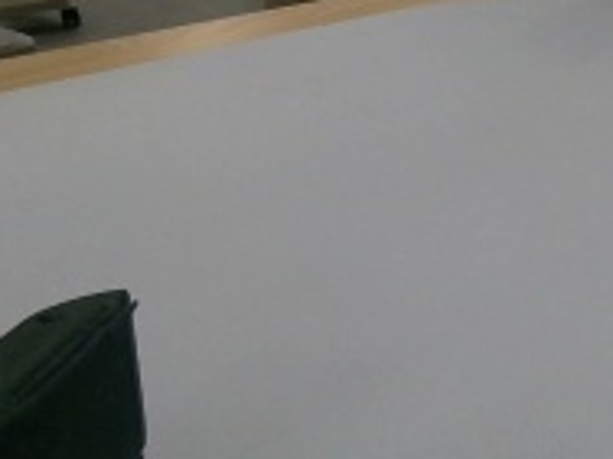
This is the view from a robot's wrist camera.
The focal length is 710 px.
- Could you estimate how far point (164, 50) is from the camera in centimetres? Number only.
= 46.8
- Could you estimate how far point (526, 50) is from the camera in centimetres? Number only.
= 42.3
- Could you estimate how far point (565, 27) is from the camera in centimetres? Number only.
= 45.4
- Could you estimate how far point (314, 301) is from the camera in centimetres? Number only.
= 24.2
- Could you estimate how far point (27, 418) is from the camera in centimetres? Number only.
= 7.0
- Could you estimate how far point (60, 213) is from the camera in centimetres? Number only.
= 28.8
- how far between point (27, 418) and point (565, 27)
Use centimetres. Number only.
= 45.6
